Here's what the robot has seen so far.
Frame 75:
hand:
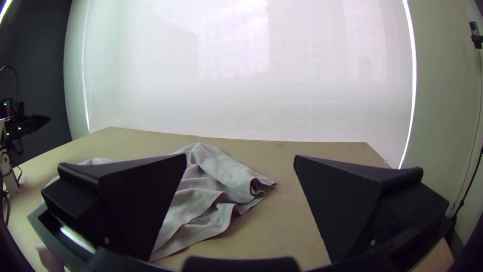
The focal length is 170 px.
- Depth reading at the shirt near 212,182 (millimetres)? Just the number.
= 306
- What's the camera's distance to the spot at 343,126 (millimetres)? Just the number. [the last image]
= 525
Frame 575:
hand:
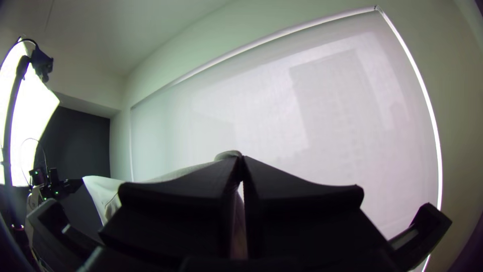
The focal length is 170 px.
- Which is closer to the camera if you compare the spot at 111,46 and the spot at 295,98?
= spot at 295,98
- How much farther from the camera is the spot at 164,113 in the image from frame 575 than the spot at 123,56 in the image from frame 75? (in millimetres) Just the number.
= 327
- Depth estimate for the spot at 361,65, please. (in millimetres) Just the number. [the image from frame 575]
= 556
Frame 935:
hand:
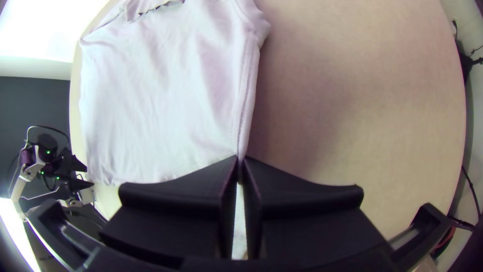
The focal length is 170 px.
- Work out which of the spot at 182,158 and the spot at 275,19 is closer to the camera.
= spot at 275,19
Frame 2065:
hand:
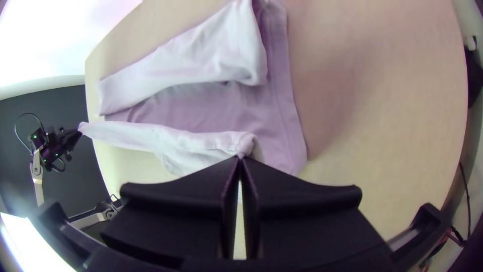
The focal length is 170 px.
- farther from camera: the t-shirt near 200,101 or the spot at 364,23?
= t-shirt near 200,101
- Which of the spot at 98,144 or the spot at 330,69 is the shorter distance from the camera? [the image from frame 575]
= spot at 330,69
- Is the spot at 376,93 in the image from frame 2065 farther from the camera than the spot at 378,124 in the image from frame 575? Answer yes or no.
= No
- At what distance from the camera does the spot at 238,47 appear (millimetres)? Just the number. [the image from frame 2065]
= 184
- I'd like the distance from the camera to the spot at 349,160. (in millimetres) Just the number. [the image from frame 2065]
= 171
